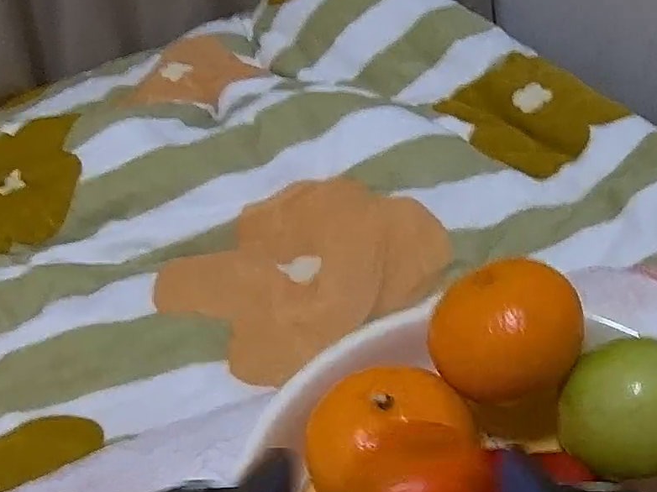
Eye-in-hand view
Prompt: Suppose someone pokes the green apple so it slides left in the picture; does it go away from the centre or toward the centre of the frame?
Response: toward the centre

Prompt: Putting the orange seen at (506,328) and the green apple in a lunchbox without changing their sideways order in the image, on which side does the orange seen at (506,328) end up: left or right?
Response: left

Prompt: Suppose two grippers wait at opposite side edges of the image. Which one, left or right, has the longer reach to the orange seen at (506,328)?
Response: left

